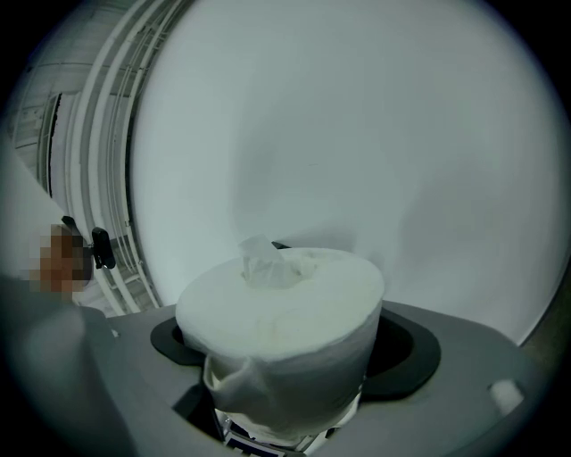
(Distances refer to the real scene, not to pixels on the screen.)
### How far is the point at column 219, row 163 to the point at column 221, row 173?
about 0.021 meters

### So how far away from us is the point at column 302, row 206 in this picture?
about 0.194 meters

### I want to know how far the point at column 219, row 163 is from the camera.
about 0.226 meters

### Let me know the depth of the point at column 223, row 117.
about 0.197 meters

### What's the camera-distance offset of the point at column 221, row 173 beyond the point at column 303, row 122?
about 0.072 meters

### The point at column 211, row 226 or the point at column 356, row 178: which one is farther away from the camera?
the point at column 211, row 226

